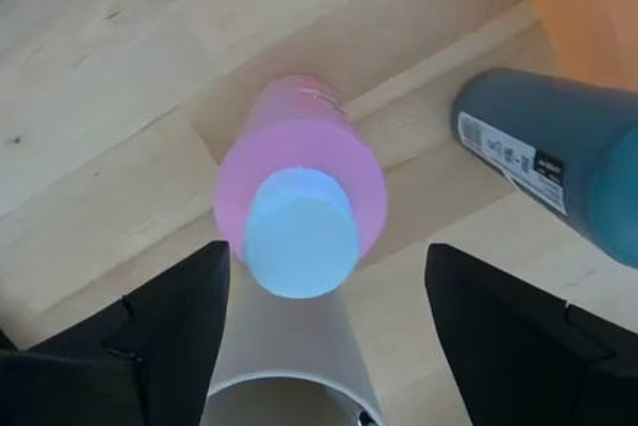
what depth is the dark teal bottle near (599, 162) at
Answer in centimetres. approximately 13 cm
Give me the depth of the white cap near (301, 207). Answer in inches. approximately 4 in
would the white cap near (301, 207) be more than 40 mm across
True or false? false
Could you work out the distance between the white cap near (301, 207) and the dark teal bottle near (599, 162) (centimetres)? approximately 9 cm
